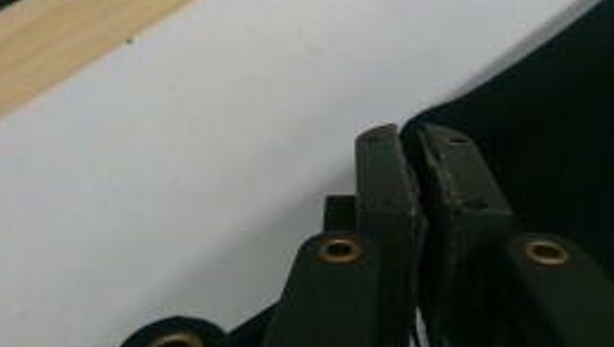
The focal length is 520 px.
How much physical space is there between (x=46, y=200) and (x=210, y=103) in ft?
0.263

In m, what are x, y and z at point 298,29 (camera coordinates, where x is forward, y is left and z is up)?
(0.257, 0.004, 0.072)

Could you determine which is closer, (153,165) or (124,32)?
(153,165)

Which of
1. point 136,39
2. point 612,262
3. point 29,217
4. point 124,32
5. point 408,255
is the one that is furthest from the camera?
point 124,32

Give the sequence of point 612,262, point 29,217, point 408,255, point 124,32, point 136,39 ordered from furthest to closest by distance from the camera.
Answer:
1. point 124,32
2. point 136,39
3. point 29,217
4. point 612,262
5. point 408,255

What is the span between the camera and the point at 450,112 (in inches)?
7.55

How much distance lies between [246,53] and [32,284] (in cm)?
13.3

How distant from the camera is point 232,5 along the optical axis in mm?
270

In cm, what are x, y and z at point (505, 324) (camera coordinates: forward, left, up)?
(7.3, -2.9, -2.2)

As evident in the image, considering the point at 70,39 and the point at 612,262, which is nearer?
the point at 612,262

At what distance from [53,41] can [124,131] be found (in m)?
0.104

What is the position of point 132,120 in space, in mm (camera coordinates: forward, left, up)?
(247, 80, 25)

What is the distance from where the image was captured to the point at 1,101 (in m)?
0.292

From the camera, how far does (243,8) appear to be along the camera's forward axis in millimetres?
268

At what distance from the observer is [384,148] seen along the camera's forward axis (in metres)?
0.106

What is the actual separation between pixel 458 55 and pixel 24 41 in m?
0.244

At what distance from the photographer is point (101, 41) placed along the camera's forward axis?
0.302 meters

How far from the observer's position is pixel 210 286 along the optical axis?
208 mm

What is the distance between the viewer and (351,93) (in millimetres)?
237

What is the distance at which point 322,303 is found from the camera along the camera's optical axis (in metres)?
0.065

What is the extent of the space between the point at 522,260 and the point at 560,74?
154 mm

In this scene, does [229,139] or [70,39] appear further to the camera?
[70,39]

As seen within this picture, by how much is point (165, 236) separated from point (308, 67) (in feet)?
0.325
